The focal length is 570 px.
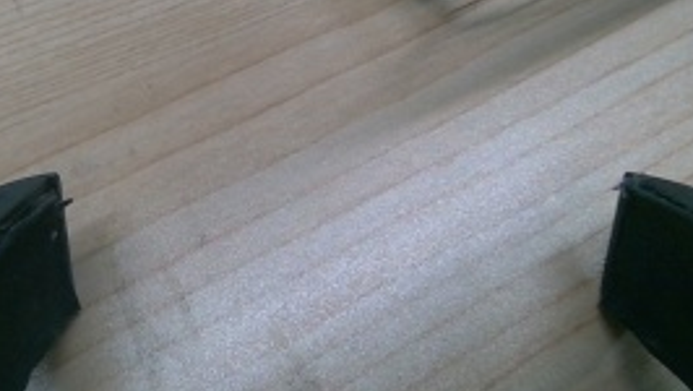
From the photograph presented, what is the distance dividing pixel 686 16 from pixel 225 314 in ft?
0.388

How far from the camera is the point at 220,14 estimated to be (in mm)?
120

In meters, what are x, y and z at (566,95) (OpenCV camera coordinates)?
(0.044, -0.021, 0.121)

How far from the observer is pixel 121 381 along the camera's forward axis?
89mm

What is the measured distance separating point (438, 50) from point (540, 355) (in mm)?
63

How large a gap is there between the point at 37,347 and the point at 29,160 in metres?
0.044

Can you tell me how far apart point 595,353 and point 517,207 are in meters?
0.027

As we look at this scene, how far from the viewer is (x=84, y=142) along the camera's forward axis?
10.5 centimetres

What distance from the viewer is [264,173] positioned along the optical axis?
10.6 cm

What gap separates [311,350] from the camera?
95 millimetres

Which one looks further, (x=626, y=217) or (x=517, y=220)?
(x=517, y=220)

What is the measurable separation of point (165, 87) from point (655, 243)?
0.088 metres

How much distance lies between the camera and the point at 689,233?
0.078 metres

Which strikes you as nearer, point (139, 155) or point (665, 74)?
point (139, 155)

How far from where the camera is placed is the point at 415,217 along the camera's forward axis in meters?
0.106

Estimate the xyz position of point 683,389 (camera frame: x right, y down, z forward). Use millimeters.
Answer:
(53, 31, 99)

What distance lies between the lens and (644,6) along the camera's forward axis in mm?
133

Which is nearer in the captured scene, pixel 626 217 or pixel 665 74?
pixel 626 217

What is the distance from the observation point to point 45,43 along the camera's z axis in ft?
0.370

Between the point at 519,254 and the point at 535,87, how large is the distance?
37mm

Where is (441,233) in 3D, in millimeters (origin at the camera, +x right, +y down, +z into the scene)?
(17, 7, 105)
